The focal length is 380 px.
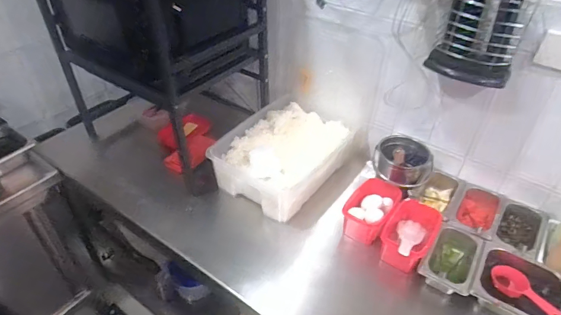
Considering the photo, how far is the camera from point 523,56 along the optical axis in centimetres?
80.7

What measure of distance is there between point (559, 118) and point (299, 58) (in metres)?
0.680

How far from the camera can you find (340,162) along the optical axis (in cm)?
112.3

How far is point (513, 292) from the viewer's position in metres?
0.821

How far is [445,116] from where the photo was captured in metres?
0.977

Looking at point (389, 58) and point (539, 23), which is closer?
point (539, 23)

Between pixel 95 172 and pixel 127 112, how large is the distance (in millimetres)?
237

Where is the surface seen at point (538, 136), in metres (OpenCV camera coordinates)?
(0.595, -0.049, 0.882)

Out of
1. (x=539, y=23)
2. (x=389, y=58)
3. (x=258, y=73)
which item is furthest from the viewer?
(x=258, y=73)

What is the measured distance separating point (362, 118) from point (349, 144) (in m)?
0.095

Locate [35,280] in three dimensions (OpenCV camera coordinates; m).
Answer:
(-0.873, 0.440, 1.360)

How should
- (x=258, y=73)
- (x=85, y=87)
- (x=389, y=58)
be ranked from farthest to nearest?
(x=85, y=87) > (x=258, y=73) > (x=389, y=58)

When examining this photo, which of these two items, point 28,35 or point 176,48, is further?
point 28,35

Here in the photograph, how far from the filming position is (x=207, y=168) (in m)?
1.088

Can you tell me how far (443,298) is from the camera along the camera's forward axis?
2.811ft

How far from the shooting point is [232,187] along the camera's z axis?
3.415ft

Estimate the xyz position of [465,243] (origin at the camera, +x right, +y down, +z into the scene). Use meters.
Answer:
(0.433, 0.200, 0.893)

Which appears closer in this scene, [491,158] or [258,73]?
[491,158]

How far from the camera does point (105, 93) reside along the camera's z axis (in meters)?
1.846

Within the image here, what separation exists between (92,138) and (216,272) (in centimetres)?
62.4

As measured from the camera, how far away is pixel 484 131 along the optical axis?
0.950m

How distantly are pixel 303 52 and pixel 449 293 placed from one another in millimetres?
754

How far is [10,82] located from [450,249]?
64.89 inches
